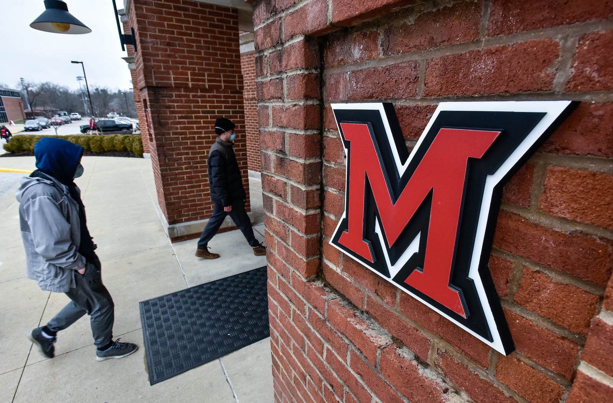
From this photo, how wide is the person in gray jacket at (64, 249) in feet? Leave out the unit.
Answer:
1.5
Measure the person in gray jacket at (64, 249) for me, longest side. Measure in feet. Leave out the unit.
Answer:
5.1
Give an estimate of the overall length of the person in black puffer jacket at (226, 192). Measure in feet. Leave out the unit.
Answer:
5.1
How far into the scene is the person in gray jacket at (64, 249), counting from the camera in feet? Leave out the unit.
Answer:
7.9
